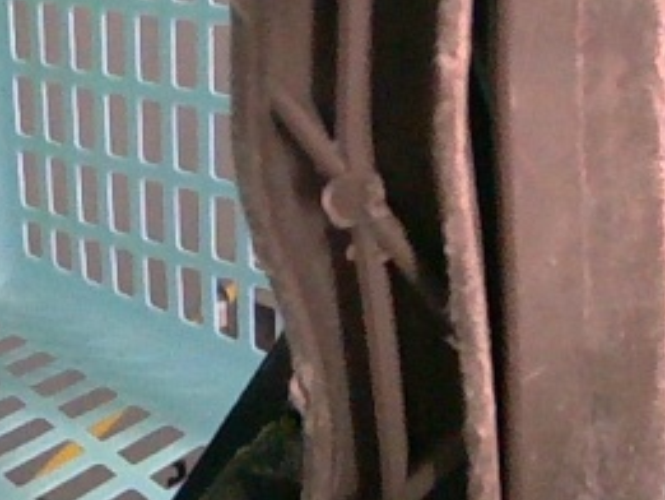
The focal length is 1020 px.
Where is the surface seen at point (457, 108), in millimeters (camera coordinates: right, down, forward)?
(9, -10, 73)

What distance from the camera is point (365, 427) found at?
3.04 inches

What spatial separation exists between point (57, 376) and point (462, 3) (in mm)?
295

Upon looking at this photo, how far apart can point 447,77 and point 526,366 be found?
0.070ft

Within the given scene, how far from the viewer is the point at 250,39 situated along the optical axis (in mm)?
75

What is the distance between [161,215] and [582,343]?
0.922 ft

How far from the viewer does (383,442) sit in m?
0.08

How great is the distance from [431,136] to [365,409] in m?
0.02

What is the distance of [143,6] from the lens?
0.32 meters

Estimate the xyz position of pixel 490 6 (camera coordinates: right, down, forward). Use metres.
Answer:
(0.012, -0.018, 0.074)

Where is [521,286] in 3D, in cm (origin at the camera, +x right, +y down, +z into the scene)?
(1.4, 0.3, 7.4)

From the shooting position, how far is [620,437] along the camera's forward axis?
0.07m

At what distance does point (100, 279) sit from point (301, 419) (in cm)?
29.6

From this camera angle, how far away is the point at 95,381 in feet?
1.12

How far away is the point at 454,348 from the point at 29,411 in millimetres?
276

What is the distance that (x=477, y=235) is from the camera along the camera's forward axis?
7.5 centimetres

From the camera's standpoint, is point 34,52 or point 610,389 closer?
point 610,389

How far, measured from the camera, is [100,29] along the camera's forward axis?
333mm

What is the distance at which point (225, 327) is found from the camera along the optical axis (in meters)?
0.34
